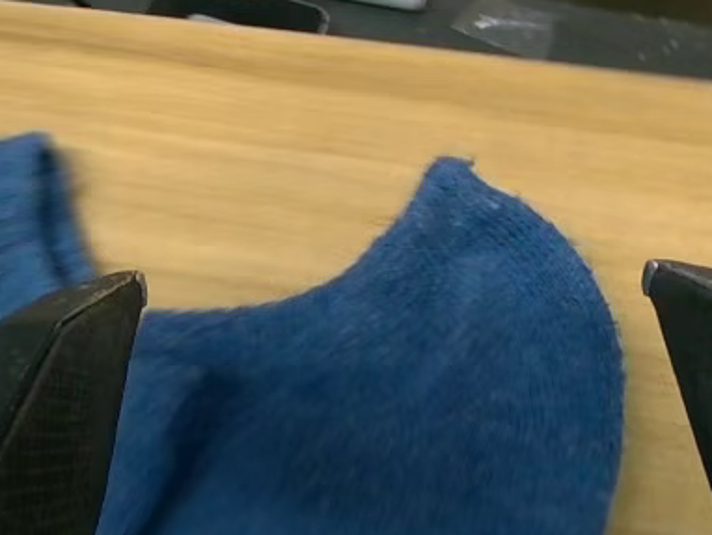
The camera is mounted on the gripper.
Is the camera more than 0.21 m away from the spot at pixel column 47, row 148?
no
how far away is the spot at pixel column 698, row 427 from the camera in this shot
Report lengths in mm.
95 mm
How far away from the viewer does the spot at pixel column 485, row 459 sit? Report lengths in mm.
128 mm
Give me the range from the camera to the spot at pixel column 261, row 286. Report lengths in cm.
15.0 cm
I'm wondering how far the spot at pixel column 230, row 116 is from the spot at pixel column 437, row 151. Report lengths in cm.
4.8 cm
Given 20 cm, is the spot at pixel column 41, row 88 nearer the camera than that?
yes
